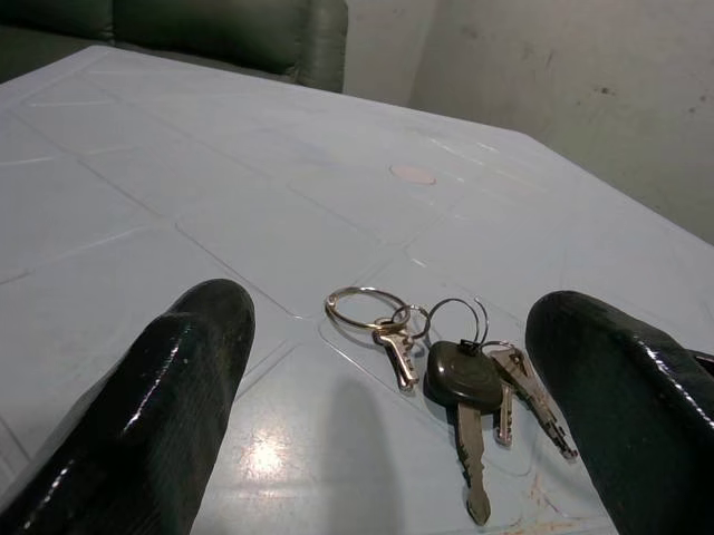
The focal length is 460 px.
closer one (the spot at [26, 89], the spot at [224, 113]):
The spot at [26, 89].
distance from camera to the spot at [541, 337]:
10 cm.
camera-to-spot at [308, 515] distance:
13 cm.
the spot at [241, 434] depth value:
15 cm.
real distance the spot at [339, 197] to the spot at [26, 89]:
31 cm.
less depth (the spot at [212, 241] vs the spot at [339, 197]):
The spot at [212, 241].
